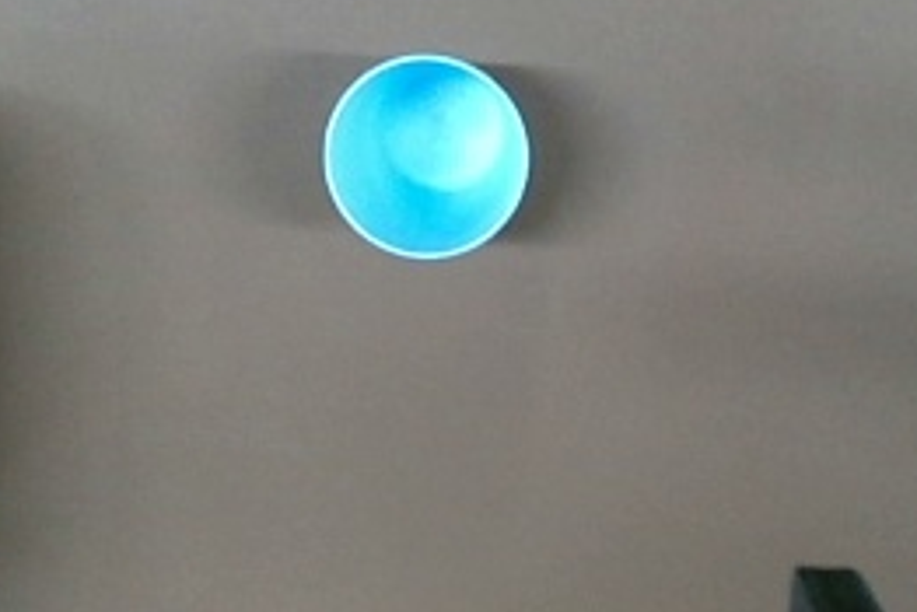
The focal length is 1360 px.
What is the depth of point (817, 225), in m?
0.58
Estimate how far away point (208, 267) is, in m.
0.60
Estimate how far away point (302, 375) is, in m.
0.61
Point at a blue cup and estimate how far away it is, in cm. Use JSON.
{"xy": [421, 138], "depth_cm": 58.8}
